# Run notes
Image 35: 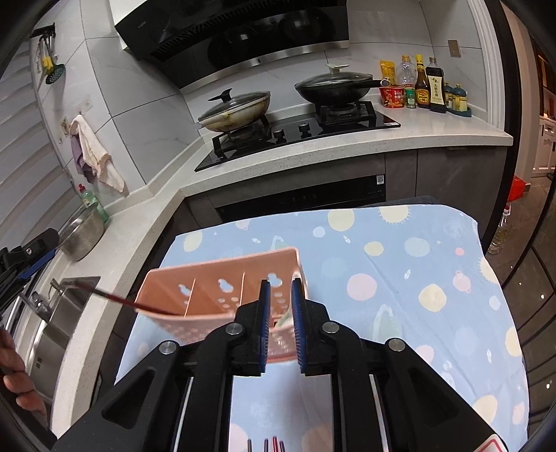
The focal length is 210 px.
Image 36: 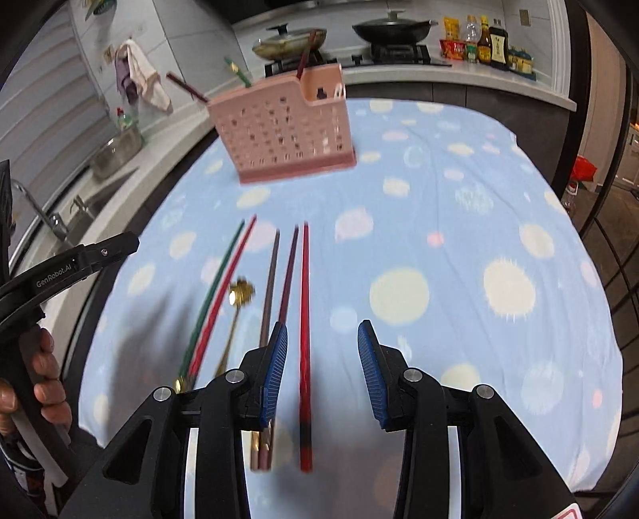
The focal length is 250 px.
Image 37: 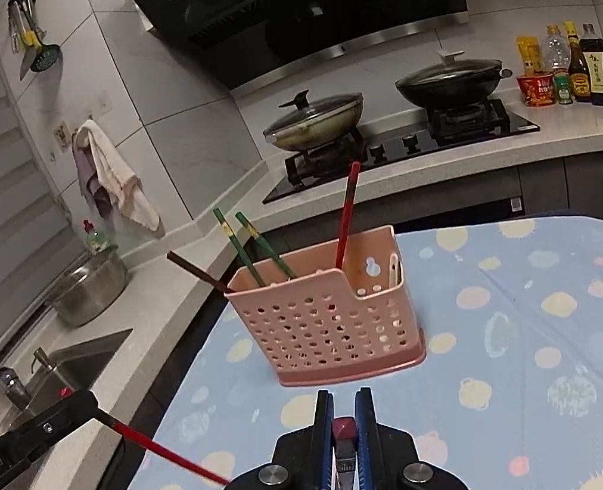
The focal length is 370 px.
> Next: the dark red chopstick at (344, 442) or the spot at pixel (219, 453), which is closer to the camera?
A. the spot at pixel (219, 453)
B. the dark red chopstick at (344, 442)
B. the dark red chopstick at (344, 442)
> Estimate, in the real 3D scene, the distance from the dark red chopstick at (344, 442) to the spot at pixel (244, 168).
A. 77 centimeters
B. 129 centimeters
B. 129 centimeters
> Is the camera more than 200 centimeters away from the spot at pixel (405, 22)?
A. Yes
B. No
B. No
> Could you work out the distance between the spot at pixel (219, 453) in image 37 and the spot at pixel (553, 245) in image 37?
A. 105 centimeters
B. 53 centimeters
B. 53 centimeters
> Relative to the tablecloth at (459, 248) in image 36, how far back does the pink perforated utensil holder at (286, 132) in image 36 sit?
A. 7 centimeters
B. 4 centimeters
A. 7 centimeters
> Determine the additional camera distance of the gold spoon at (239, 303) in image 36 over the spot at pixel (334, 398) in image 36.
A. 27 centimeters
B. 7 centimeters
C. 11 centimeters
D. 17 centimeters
B. 7 centimeters
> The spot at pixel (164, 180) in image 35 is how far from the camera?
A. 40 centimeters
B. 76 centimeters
B. 76 centimeters
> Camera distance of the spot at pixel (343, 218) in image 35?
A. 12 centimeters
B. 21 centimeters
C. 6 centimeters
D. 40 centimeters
D. 40 centimeters
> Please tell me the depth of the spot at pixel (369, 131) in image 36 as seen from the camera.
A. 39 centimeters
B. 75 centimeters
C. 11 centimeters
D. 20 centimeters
A. 39 centimeters
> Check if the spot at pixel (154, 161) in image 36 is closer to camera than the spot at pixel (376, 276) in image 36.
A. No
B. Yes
A. No
